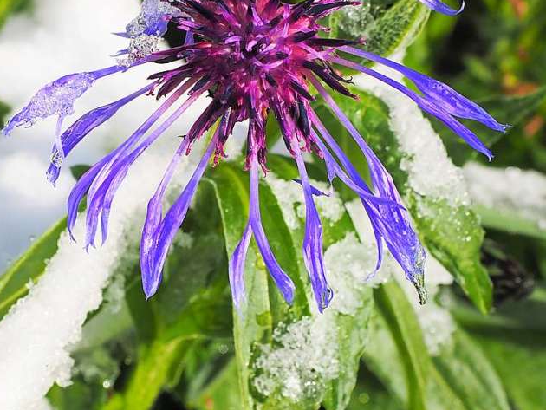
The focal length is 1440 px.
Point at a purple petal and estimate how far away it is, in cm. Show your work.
Location: (174, 224)
Endpoints: (144, 290), (213, 138)
Size in pixels = sqrt((213 - 144)^2 + (290 - 138)^2) = 167 px
True size ≈ 1.9 cm
Depth = focal length * true size / size in pixels = 1440 * 1.9 / 167 = 16.4 cm
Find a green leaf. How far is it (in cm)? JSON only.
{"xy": [260, 339], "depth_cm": 17.7}
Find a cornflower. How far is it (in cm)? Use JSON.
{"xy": [250, 91], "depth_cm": 16.6}
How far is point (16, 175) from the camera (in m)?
0.216
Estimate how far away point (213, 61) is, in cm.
16.7
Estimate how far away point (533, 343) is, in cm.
25.3
